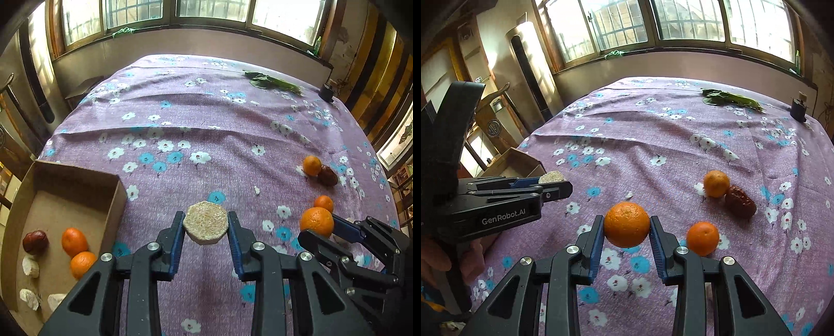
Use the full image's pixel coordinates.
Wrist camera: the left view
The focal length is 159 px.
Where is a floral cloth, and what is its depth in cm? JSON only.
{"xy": [196, 109], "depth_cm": 28.5}
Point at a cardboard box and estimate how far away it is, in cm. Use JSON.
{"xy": [117, 192], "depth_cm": 14.5}
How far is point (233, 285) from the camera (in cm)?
13.2
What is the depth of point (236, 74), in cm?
41.7
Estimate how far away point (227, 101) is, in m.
0.288
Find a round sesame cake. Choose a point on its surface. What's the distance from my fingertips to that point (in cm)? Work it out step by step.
Where the fingertips would meet: at (205, 215), depth ≈ 13.1 cm
Round sesame cake: at (205, 223), depth ≈ 10.6 cm
Forward = object depth - fingertip depth = 10.6 - 13.1 = -2.5 cm
Right of the fingertips ≈ 0.0 cm
Down from the fingertips ≈ -0.1 cm
Distance = √(forward² + right² + down²) = √((-2.5)² + 0.0² + (-0.1)²) = 2.5 cm
